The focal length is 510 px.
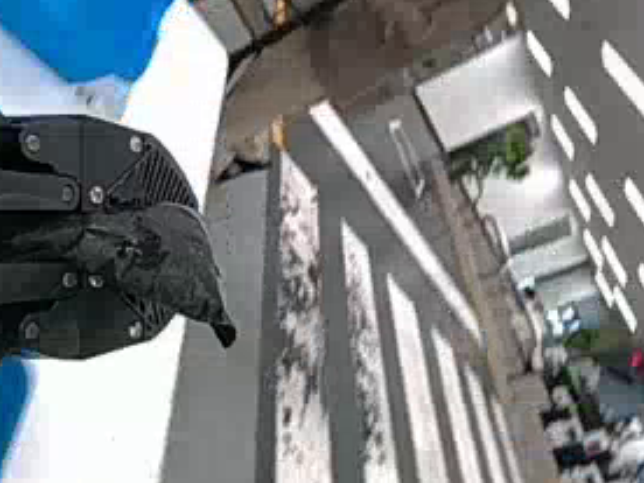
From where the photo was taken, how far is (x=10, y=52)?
49.5 centimetres

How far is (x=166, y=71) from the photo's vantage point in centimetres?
73.0

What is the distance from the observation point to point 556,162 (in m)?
9.675

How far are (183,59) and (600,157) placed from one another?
8.629 metres

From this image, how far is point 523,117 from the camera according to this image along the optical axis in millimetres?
9795

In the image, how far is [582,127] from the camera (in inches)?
300.05

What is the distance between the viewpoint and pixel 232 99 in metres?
1.784

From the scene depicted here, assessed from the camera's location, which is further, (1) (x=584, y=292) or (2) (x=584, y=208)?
(1) (x=584, y=292)

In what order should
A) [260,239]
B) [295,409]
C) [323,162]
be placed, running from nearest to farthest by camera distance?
1. [295,409]
2. [260,239]
3. [323,162]

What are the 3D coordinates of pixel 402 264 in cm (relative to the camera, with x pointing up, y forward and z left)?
(-20.9, 453.8, -73.1)

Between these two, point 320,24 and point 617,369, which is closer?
point 320,24

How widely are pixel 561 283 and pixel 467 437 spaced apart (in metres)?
8.030

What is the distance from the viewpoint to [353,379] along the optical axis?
269.6 cm

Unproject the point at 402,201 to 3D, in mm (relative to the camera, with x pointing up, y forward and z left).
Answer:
(447, 5645, -911)

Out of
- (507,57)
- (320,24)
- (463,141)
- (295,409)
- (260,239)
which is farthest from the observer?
(463,141)

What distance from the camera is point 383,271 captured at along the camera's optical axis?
3.932 m

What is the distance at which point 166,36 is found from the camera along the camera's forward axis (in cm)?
76.8

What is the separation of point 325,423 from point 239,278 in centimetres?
76.4

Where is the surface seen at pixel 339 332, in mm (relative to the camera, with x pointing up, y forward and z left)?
(-500, 2799, -101)

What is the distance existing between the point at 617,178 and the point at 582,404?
4125mm

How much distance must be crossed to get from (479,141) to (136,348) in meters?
10.531

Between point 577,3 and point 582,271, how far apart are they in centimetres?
673.2

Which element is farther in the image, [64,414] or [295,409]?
[295,409]
